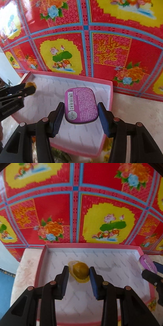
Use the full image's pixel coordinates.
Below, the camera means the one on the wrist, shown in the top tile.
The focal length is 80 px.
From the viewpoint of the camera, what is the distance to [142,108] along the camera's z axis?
158 mm

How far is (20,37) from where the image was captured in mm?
155

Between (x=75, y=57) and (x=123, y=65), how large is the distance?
0.330 ft

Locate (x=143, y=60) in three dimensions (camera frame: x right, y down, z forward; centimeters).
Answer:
(11.4, -3.9, 11.3)

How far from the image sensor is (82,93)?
12.1 cm

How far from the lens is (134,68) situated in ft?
0.438

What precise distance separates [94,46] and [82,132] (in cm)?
17.3

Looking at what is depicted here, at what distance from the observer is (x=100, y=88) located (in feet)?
0.681

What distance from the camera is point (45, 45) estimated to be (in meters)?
0.164

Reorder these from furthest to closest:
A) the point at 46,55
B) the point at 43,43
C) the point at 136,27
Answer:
the point at 46,55 > the point at 43,43 > the point at 136,27

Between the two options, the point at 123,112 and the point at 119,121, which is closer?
the point at 119,121

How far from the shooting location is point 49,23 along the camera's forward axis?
11.7cm

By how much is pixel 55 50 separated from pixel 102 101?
0.164m

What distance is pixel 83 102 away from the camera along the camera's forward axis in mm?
111

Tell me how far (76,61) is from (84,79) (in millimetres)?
58

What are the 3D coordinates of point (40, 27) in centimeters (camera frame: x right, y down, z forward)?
(-8.6, -11.4, 12.6)

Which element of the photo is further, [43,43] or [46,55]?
[46,55]
